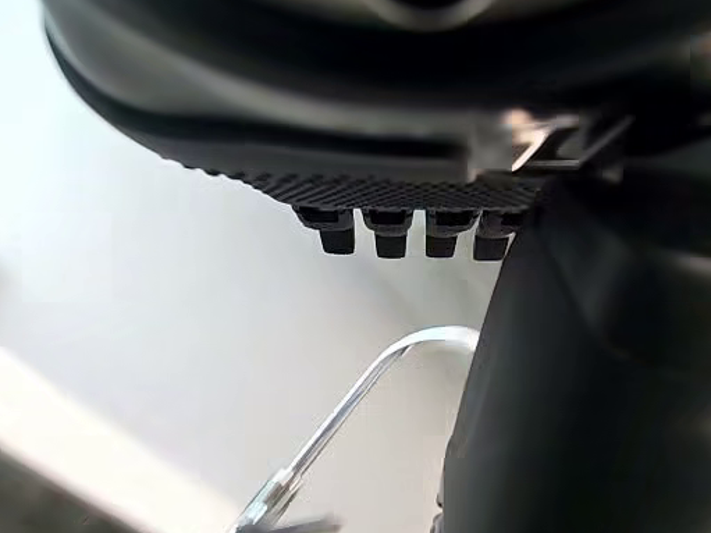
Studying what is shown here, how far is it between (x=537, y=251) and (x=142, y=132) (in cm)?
5.4

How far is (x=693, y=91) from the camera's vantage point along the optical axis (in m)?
0.041

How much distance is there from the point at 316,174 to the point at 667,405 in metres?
0.054

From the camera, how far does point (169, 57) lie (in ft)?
0.163

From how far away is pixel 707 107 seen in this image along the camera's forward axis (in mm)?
42

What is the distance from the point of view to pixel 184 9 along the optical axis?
46 millimetres

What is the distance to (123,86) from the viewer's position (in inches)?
2.15

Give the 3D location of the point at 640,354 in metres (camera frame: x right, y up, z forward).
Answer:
(0.031, -0.009, 0.042)

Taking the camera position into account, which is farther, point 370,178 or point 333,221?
point 333,221

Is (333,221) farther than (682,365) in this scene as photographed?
Yes

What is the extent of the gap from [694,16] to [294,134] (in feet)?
0.141

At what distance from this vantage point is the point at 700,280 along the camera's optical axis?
0.039m

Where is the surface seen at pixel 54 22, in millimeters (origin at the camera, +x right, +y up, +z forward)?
(-32, 26, 50)

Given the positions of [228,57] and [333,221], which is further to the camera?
[333,221]

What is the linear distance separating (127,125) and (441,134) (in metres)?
0.041

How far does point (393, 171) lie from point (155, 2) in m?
0.031

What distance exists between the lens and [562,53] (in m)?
0.042

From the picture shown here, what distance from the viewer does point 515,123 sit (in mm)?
48

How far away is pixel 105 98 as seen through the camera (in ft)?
0.186

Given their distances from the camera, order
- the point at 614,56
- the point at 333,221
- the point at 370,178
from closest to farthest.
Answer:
the point at 614,56 < the point at 370,178 < the point at 333,221

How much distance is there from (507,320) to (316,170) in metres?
0.035

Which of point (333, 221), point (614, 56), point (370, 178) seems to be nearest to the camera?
point (614, 56)

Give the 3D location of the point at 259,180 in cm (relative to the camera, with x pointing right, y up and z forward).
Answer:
(-1.5, 1.4, 7.1)
